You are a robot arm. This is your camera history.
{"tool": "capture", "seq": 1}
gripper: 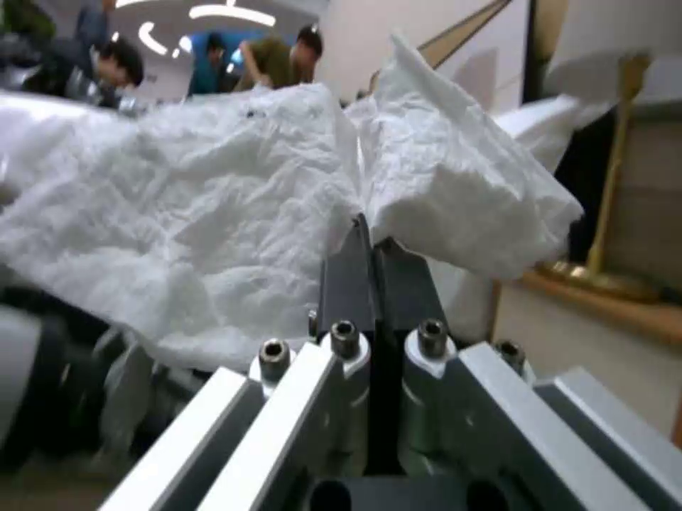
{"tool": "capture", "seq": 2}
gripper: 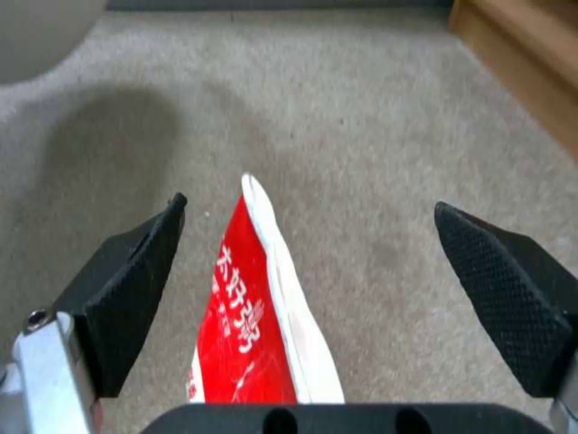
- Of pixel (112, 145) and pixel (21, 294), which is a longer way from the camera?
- Pixel (112, 145).
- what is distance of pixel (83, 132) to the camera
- 35.8 cm.
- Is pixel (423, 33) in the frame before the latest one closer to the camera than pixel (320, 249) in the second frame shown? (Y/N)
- N.
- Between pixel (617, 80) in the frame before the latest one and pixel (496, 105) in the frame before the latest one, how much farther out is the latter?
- 43.1 cm.
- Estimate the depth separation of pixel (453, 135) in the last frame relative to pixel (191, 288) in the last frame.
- 13.1 cm.
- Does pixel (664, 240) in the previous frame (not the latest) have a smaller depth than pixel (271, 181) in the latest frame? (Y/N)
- N.
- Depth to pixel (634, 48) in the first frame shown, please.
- 60.2 cm.
